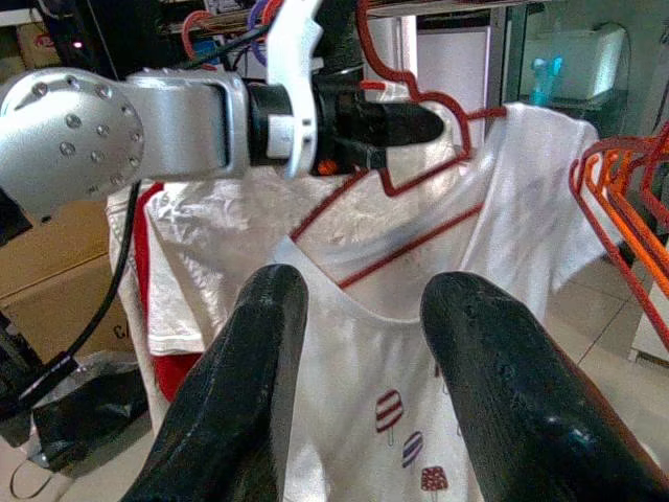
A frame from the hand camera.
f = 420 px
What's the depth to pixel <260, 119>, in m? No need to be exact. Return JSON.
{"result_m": 0.23}

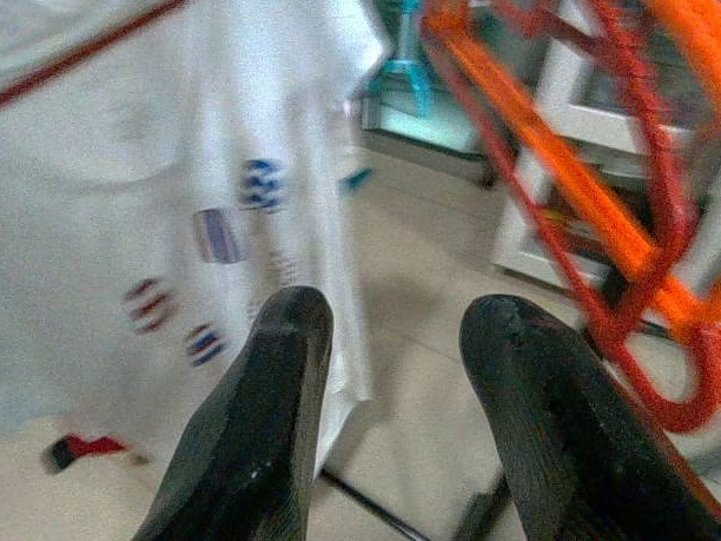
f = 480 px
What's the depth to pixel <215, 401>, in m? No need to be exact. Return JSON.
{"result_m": 0.07}

